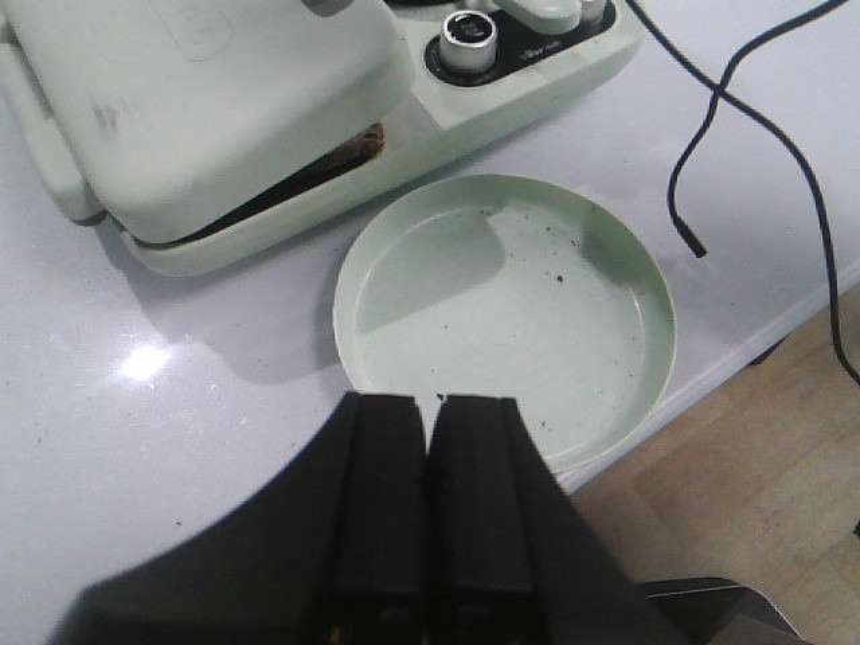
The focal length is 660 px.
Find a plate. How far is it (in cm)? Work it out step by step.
Location: (491, 285)
Edges: (346, 257), (671, 367)
Span in the image = √((671 - 346)² + (367 - 257)²) = 343 px
Physical span ≈ 18.4 cm
Distance from the camera = focal length × physical span / span in the image = 660 × 18.4 / 343 = 35.4 cm
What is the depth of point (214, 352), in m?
0.36
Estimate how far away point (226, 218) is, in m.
0.33
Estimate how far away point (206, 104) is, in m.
0.30
